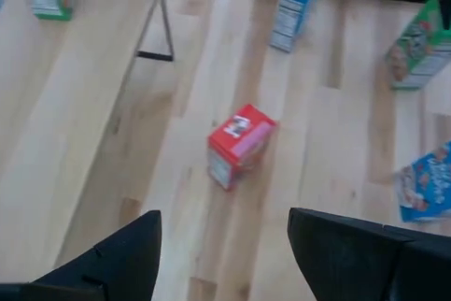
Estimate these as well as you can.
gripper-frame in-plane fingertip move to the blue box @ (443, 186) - Right: 27.7 centimetres, down: 8.0 centimetres
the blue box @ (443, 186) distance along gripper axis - 22.6 centimetres
